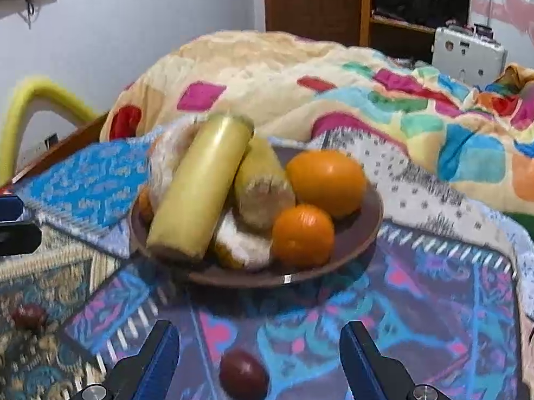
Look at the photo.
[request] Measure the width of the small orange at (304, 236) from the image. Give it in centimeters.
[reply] about 3.5 cm
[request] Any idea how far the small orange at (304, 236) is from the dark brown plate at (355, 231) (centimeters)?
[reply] about 6.3 cm
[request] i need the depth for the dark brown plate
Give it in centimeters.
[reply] about 22.8 cm
